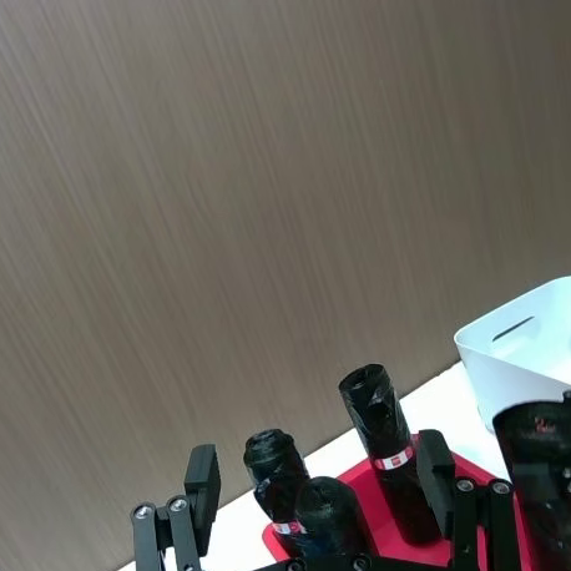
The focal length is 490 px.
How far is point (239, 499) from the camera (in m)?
0.582
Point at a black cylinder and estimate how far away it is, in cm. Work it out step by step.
Position in the image: (329, 516)
Edges: (303, 527), (362, 511)
Size in pixels = √((362 − 303)² + (527 − 511)²) = 61 px
Actual size ≈ 3.7 cm
Distance = focal length × actual size / size in pixels = 490 × 3.7 / 61 = 29.7 cm
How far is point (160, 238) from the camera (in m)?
0.508
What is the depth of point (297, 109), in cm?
55.4
